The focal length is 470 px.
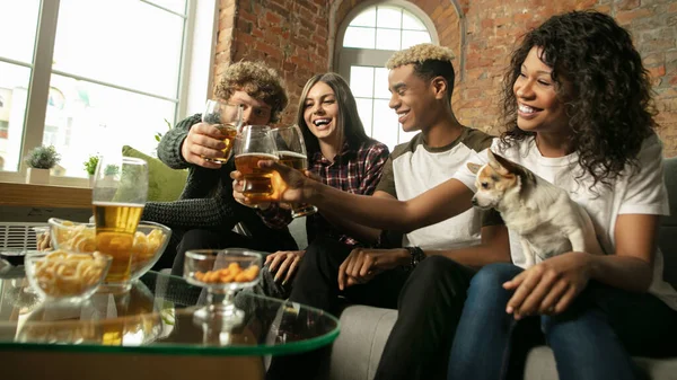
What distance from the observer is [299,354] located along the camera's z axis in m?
1.06

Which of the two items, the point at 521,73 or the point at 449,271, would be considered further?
the point at 521,73

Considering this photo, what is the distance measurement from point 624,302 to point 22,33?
10.4ft

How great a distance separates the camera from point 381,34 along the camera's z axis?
437 cm

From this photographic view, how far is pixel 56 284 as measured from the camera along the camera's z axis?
726 mm

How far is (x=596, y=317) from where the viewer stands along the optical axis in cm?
82

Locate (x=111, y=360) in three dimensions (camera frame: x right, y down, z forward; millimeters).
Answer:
(-327, 245, 669)

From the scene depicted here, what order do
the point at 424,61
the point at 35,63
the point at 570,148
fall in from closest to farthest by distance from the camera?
the point at 570,148, the point at 424,61, the point at 35,63

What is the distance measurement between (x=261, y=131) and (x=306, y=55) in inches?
120

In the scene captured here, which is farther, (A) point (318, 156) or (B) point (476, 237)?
(A) point (318, 156)

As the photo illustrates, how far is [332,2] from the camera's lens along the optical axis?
405 cm

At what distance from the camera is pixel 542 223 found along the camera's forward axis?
957 mm

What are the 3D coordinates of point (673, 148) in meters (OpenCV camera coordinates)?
(2.29, -0.29, 3.19)

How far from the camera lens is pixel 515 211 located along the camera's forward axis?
0.98 m

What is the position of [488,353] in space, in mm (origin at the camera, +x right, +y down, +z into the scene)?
(277, 303, 862)

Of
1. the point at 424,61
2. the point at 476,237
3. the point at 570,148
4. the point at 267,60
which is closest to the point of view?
the point at 570,148

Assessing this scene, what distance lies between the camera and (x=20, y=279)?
3.66 ft

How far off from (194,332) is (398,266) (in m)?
0.70

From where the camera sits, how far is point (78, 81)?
2.95 meters

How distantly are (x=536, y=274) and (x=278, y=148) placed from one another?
0.56 metres

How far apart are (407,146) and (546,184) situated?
28.5 inches

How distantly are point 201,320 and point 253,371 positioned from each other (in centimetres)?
18

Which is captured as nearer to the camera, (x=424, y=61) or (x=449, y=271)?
(x=449, y=271)
